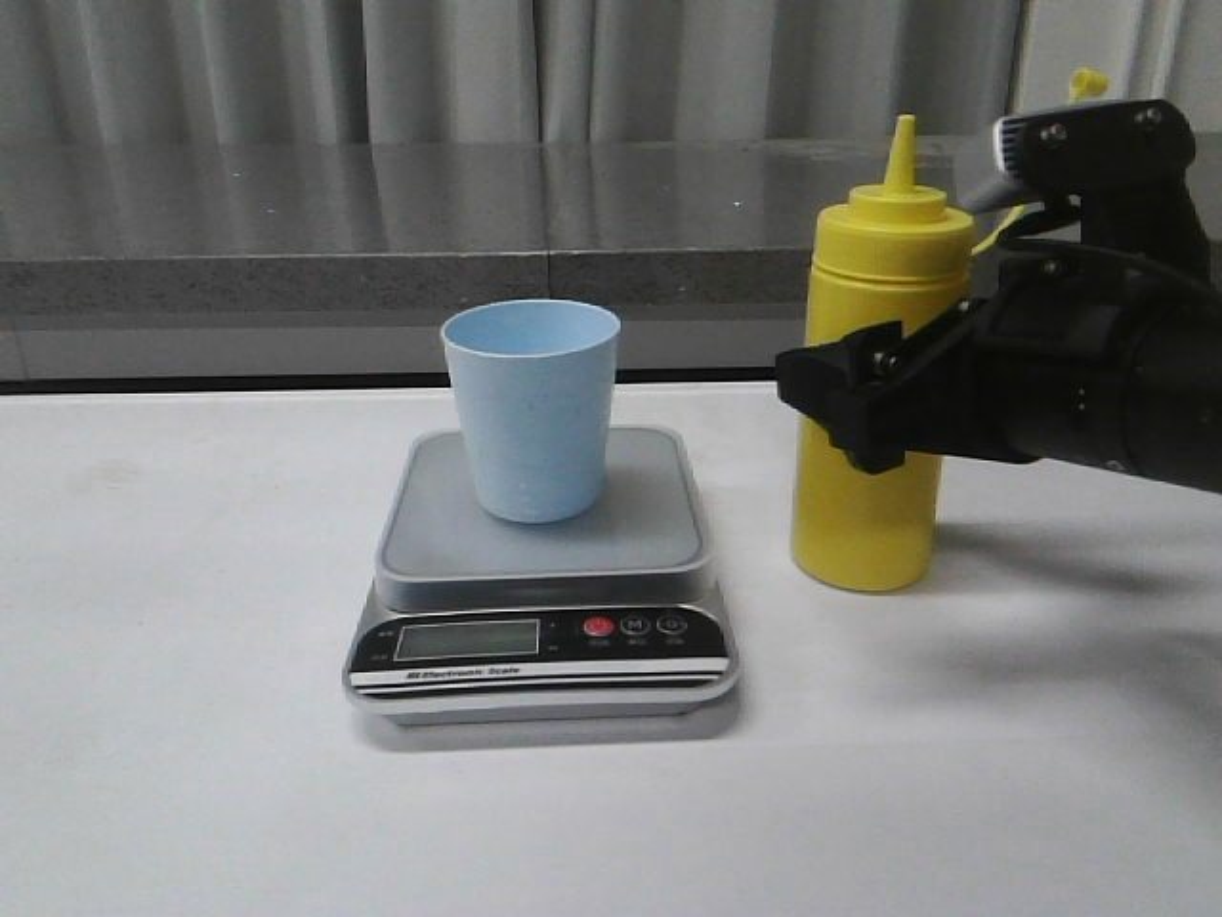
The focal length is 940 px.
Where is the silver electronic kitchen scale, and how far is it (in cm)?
(470, 612), 37.6 cm
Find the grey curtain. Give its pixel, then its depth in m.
(75, 73), 1.263 m
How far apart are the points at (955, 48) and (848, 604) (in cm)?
108.8
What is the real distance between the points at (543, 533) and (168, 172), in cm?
108.6
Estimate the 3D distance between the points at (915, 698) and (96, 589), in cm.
36.3
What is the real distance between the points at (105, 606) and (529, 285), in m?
0.33
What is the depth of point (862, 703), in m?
0.36
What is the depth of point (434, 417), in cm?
61.8
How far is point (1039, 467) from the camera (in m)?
0.53
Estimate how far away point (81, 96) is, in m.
1.27
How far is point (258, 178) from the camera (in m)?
1.24
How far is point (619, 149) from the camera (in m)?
1.21
